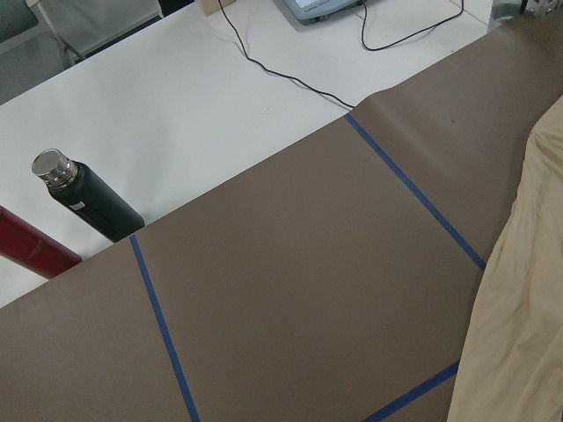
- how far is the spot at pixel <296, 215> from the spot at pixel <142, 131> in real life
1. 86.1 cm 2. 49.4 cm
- 2
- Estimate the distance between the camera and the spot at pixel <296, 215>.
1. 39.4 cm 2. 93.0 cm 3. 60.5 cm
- 3
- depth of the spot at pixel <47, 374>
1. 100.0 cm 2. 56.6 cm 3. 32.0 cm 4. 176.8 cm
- 2
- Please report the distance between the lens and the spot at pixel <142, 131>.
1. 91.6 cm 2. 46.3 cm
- 1
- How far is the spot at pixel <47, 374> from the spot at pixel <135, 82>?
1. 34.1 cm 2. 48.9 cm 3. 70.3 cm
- 3
